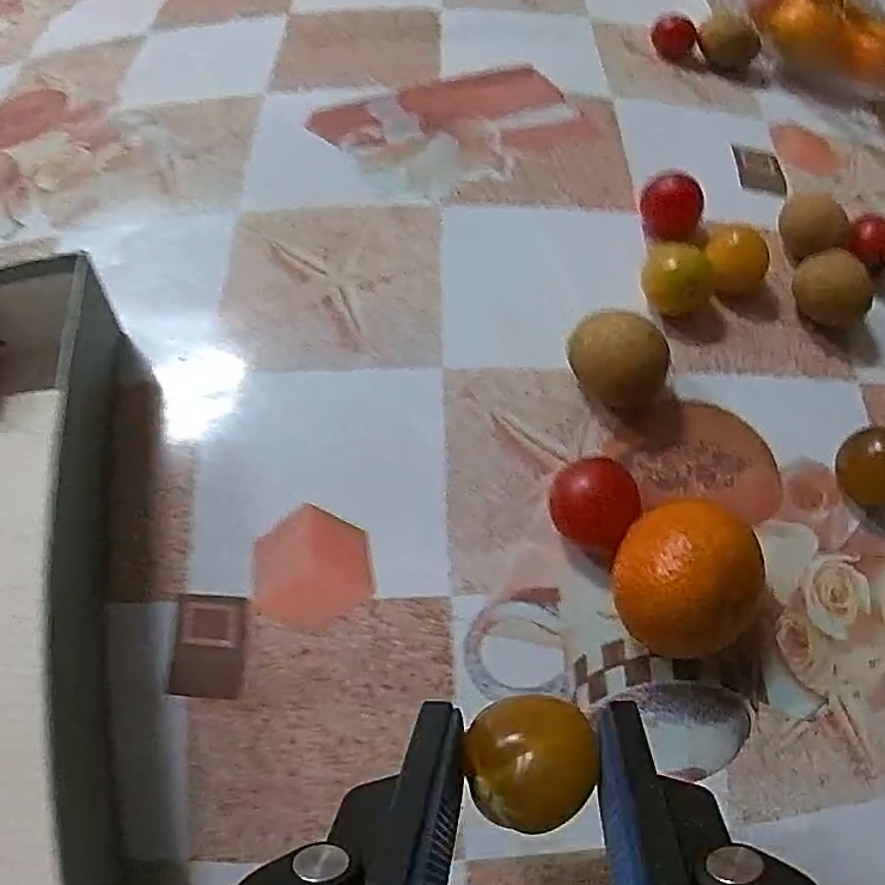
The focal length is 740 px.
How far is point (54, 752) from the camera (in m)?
0.119
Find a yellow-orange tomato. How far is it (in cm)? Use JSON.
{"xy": [532, 761], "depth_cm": 10.8}
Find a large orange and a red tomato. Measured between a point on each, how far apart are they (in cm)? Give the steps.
Large orange: pixel (685, 572), depth ~ 15.6 cm
Red tomato: pixel (592, 496), depth ~ 17.5 cm
Difference across the image ~ 2.5 cm
Depth difference = 17.5 - 15.6 = 1.9 cm
Total distance = sqrt(difference across the image**2 + depth difference**2) = sqrt(2.5**2 + 1.9**2) = 3.1 cm
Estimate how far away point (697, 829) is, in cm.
8.4
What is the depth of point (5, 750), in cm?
14.4
